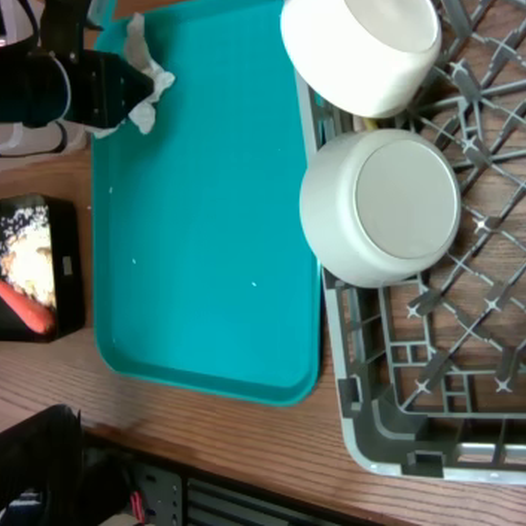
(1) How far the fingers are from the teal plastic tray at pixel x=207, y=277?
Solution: ~0.442 meters
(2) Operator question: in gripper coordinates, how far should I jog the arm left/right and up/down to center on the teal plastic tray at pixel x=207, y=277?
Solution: left: 0.110 meters; down: 0.168 meters
